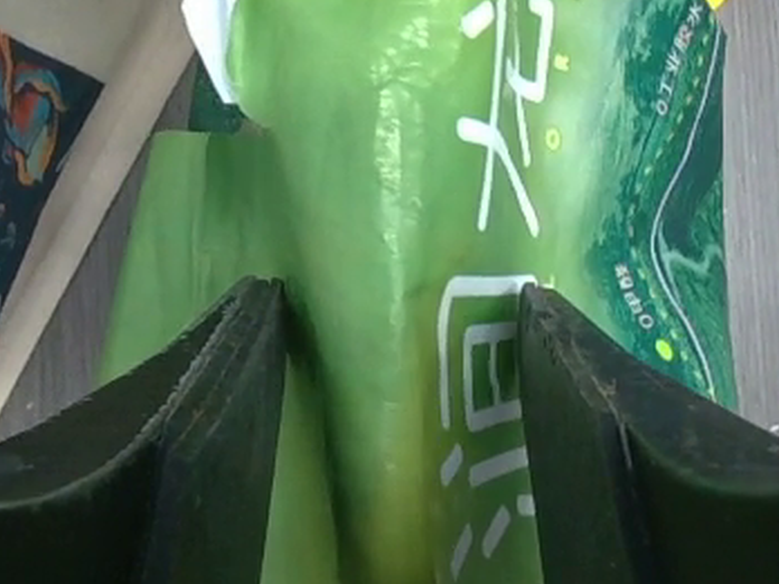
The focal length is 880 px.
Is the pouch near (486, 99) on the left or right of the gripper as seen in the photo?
Confirmed: right.
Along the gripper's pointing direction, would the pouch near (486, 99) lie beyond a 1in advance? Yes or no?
No
